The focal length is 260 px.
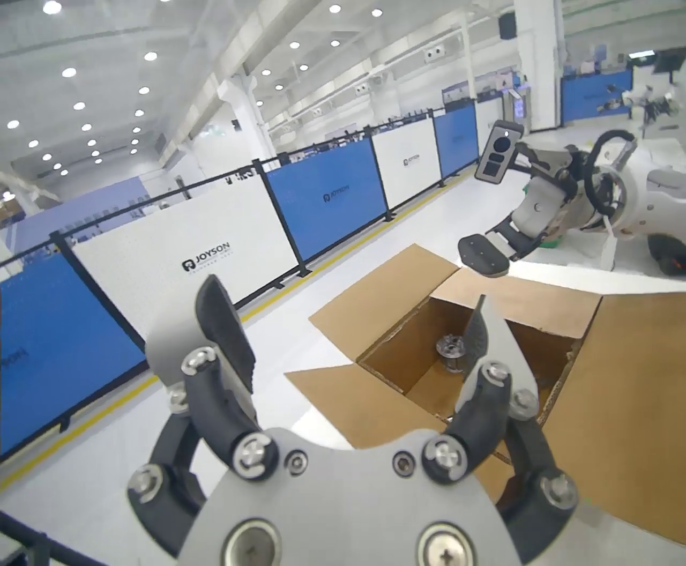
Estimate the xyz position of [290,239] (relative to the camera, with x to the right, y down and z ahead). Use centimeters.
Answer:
(-59.8, -44.9, 259.8)

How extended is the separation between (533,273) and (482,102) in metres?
5.272

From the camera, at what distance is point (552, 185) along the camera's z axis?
225 mm

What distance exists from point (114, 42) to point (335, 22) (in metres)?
5.845

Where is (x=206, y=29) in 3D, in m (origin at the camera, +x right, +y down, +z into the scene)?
(-4.051, -7.114, 6.597)

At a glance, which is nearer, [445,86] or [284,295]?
[284,295]

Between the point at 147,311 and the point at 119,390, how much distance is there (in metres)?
0.656

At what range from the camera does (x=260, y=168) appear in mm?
2274

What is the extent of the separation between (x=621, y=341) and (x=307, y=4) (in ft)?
31.672

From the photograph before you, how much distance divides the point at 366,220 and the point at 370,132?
3.332 ft

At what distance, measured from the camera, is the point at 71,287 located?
5.206ft

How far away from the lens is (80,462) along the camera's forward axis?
1.363 m

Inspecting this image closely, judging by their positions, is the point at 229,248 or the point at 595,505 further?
the point at 229,248

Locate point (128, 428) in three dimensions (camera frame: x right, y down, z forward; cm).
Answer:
(-138.9, 91.0, 151.2)

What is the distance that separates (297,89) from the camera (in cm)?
895.3

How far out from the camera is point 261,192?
2318mm

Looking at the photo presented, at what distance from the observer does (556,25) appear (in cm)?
455.4

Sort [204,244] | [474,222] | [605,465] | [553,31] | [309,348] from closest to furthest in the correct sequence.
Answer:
[605,465]
[309,348]
[204,244]
[474,222]
[553,31]

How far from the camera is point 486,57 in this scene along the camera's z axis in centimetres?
605.1

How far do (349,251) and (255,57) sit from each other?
29.059ft

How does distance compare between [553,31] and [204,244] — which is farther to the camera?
[553,31]

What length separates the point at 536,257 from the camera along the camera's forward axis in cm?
180.9

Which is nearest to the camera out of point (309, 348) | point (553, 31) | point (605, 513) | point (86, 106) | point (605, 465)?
point (605, 465)
